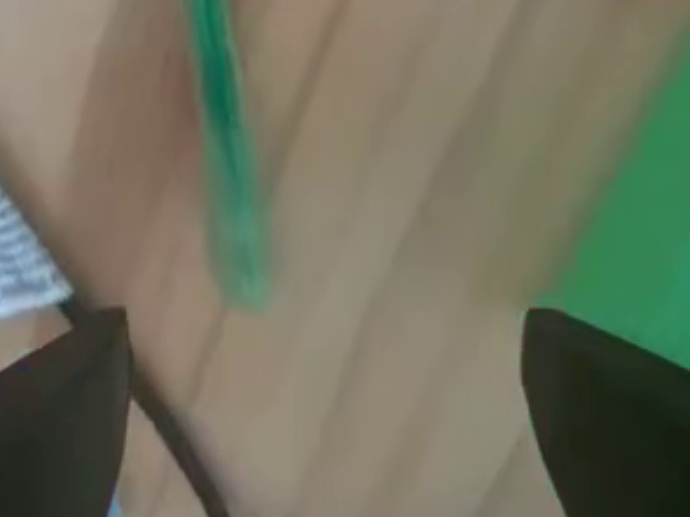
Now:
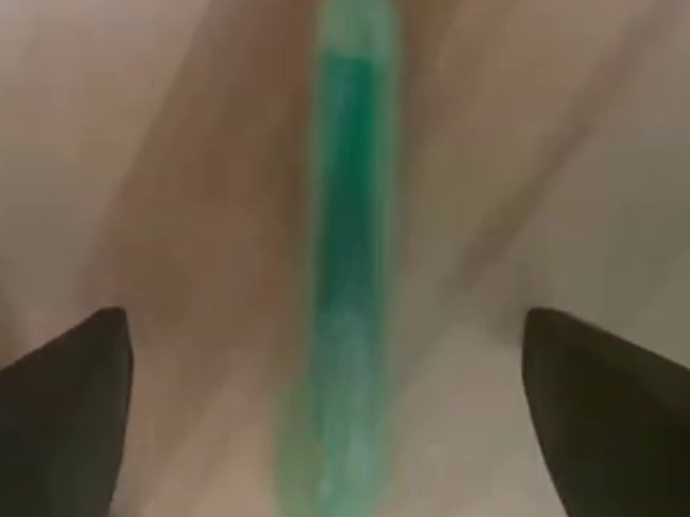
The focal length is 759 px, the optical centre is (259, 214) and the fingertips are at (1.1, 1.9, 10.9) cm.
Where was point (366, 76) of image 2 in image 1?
out of view
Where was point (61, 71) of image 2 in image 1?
[49, 16]
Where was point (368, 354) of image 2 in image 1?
[245, 161]
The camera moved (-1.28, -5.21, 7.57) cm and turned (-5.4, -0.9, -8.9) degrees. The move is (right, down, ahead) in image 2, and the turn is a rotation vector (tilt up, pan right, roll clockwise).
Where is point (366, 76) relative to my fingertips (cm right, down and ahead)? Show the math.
In image 1: out of view, so can't triangulate
Depth ~ 10.0 cm
Right of the camera = (x - centre x) * depth / focal length = (366 - 259) * 10.0 / 759 = 1.4 cm
Down from the camera = (y - centre y) * depth / focal length = (76 - 214) * 10.0 / 759 = -1.8 cm
From the fingertips = (right, down, depth) - fingertips = (1.4, -1.8, 10.0) - (1.1, 1.9, 10.9) = (0.3, -3.7, -0.9) cm
Would closing now pinch that exact spot? no
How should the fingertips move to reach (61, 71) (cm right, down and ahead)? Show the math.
In image 1: (49, 16)
Lens distortion: small
Corrected for the turn = (49, 16) rotated by (5.4, 0.9, 8.9) degrees = (95, -92)
Disparity in y = -92 - 71 = -163 px
Pixels from centre = -92 - 214 = -306 px
Depth = (focal length * move down - pixels from centre * move ahead) / disparity = (759 * (-5.21) - (-306) * 7.57) / (-163) = (-3954.39 - (-2316.42)) / (-163) = -1637.97 / (-163) = 10.0 cm
Right of the camera = (x - centre x) * depth / focal length = (61 - 259) * 10.0 / 759 = -2.6 cm
Down from the camera = (y - centre y) * depth / focal length = (71 - 214) * 10.0 / 759 = -1.9 cm
From the fingertips = (right, down, depth) - fingertips = (-2.6, -1.9, 10.0) - (1.1, 1.9, 10.9) = (-3.7, -3.8, -0.9) cm
Would closing now pinch that exact spot? no
